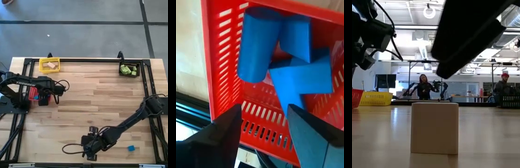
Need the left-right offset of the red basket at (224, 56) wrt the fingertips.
0.034 m to the left
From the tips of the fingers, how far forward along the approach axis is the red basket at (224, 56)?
0.029 m
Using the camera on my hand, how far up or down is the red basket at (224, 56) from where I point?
0.035 m up
